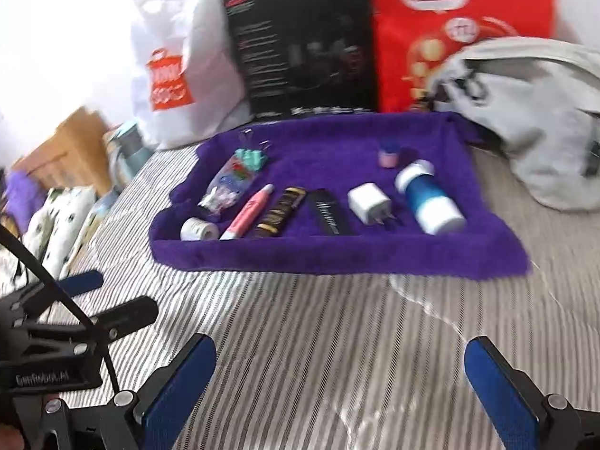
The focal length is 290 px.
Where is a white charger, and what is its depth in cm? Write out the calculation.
Position in the image: (369, 204)
Edges: (354, 188), (384, 219)
Span in the image = √((384 - 354)² + (219 - 188)²) = 43 px
Physical span ≈ 4.1 cm
Depth = focal length · physical span / span in the image = 290 · 4.1 / 43 = 27.7 cm
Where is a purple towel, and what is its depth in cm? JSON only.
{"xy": [287, 257], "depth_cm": 24.4}
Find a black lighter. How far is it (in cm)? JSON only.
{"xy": [332, 218], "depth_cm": 27.4}
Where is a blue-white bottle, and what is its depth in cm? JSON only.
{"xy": [430, 202], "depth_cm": 24.1}
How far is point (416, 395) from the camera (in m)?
0.184
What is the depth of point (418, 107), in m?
0.344
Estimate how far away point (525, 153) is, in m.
0.259
